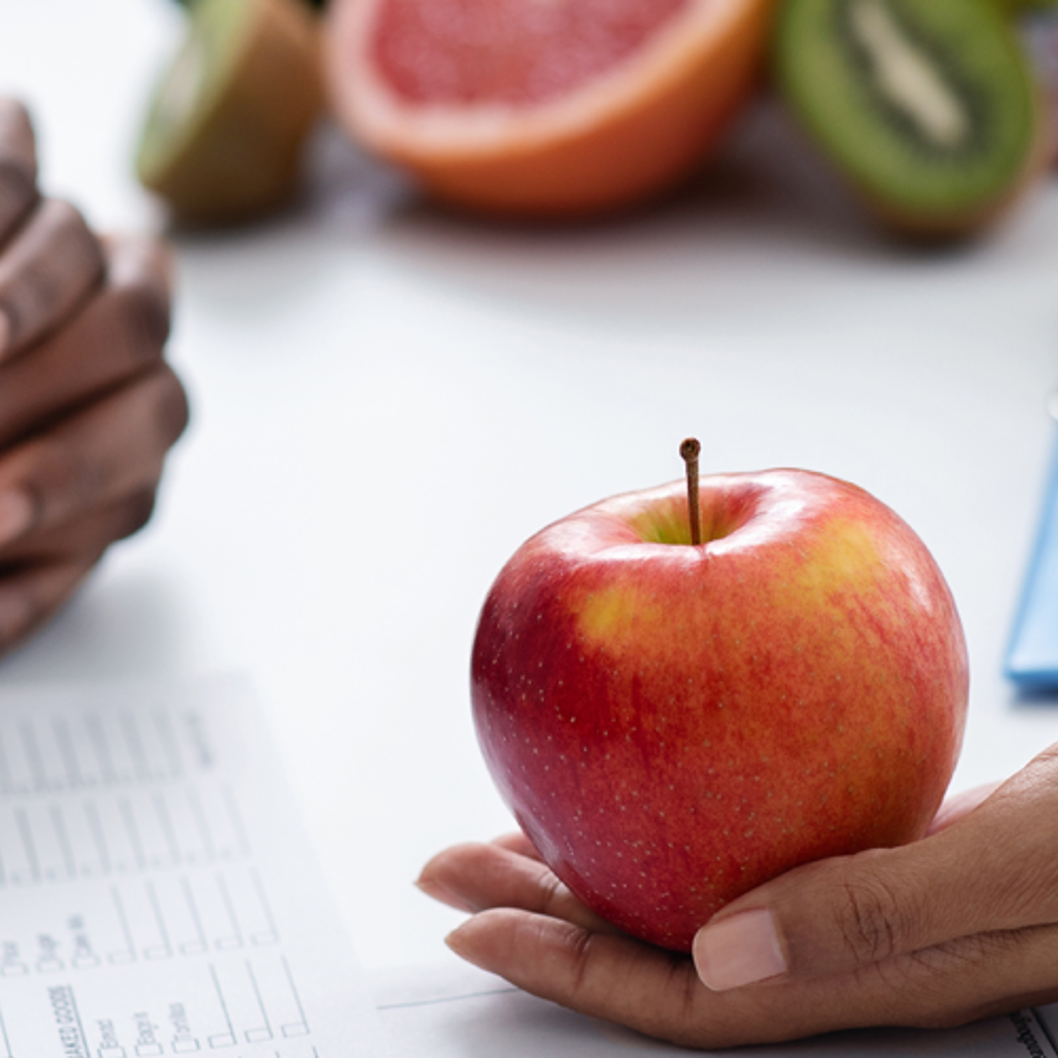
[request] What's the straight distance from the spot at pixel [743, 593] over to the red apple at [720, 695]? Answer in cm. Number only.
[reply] 1.6
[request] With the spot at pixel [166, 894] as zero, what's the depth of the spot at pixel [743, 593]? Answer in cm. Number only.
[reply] -8.5
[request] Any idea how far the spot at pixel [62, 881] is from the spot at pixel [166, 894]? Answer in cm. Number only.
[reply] 2.0
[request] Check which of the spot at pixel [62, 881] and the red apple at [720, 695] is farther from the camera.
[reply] spot at pixel [62, 881]
